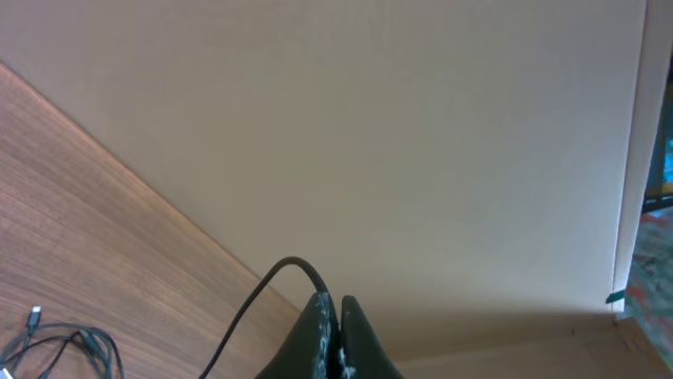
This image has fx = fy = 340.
**Question:** Can you measure pixel x=311, y=141 to pixel x=208, y=299 (millimeters)? Leave out the unit.
**Answer:** 360

**Question:** Roughly how far is pixel x=282, y=320 from pixel x=597, y=207 in the actual scene (millimeters)? Leave out the unit.
**Answer:** 699

**Question:** Guess how far pixel x=311, y=141 is from the lens. Give it in millimeters. Leave out the unit.
**Answer:** 529

**Question:** I want to know how far pixel x=140, y=137 is from the camera. Give it in millimeters. Leave out the unit.
**Answer:** 532

**Question:** Quick one: depth of pixel x=597, y=207 (millimeters)? Leave out the unit.
**Answer:** 623

**Question:** Need depth of pixel x=282, y=320 from the camera. Give it in millimeters. Leave out the unit.
**Answer:** 813

